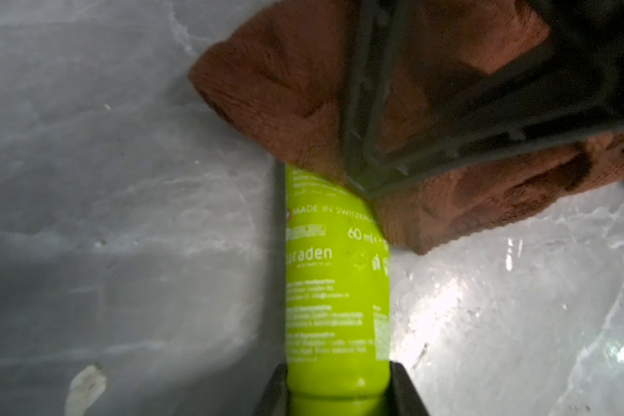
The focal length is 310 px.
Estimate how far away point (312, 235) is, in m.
0.093
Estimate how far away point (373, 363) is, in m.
0.087
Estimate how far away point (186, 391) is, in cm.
9.1
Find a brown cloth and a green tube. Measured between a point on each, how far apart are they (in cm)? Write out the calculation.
Brown cloth: pixel (267, 77), depth ≈ 9.6 cm
Green tube: pixel (336, 247), depth ≈ 9.2 cm
Difference in the image plane ≈ 5.3 cm
Depth difference = 9.6 - 9.2 = 0.4 cm
Straight-line distance = √(difference in the image plane² + depth difference²) = √(5.3² + 0.4²) = 5.3 cm
